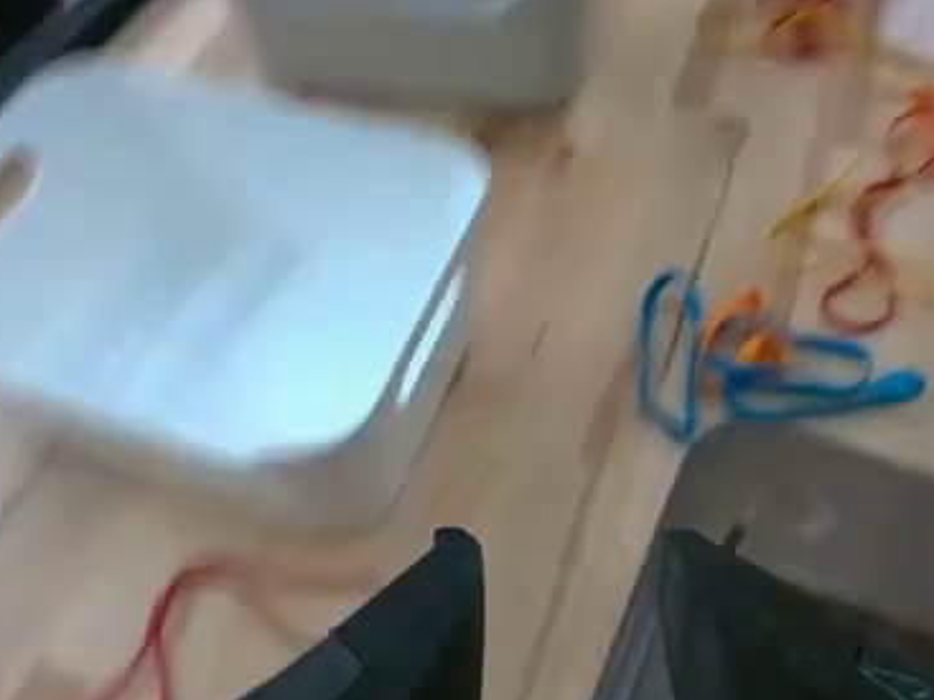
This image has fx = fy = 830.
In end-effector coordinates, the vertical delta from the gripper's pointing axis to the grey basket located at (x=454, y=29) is 98 millimeters up.
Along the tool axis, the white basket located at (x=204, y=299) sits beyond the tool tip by 267 millimeters.
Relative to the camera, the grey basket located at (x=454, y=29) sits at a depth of 395 millimeters.
